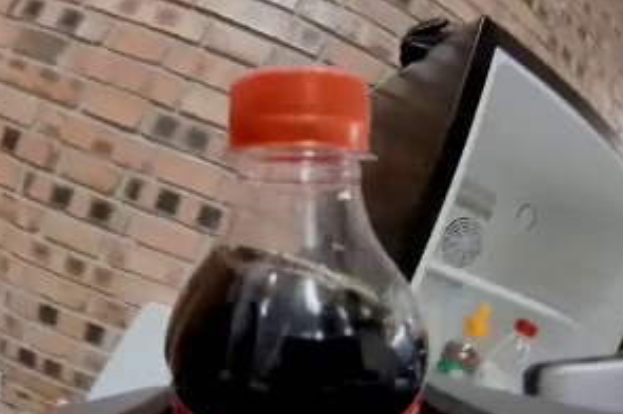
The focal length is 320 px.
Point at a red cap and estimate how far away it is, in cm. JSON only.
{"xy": [281, 108], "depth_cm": 6.8}
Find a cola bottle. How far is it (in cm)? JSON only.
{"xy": [294, 336], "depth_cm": 6.4}
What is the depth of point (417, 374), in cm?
7.1
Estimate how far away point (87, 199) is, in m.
0.51
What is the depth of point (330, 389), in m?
0.06
